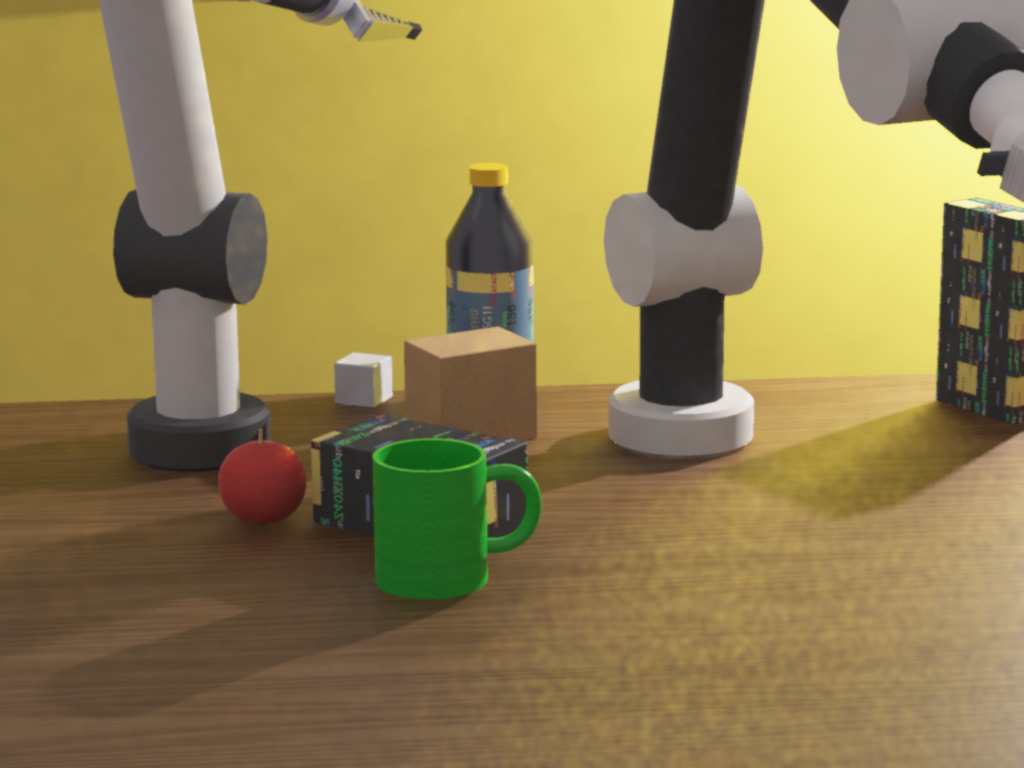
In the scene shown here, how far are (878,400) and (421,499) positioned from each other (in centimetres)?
57.0

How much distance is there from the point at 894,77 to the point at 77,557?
622 millimetres

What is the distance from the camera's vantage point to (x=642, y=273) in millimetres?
1880

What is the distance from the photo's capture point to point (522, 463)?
1.745 metres

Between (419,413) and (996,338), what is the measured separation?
0.450m

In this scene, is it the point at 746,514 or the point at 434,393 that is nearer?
the point at 746,514

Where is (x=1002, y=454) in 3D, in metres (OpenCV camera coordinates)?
(0.365, 0.052, 1.911)

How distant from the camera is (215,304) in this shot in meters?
1.875

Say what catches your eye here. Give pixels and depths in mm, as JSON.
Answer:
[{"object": "block", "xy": [363, 380], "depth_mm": 2038}, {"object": "box", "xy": [982, 309], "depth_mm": 1991}]

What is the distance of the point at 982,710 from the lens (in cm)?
144.6

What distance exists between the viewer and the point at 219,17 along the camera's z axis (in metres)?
2.349

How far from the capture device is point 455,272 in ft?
6.558

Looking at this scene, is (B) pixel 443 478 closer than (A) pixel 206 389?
Yes

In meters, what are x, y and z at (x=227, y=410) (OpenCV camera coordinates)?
(-0.211, 0.020, 1.903)

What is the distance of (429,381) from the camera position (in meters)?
1.920

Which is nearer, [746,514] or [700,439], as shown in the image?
[746,514]

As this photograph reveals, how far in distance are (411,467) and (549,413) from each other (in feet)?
1.204

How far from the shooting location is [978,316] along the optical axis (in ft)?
6.547
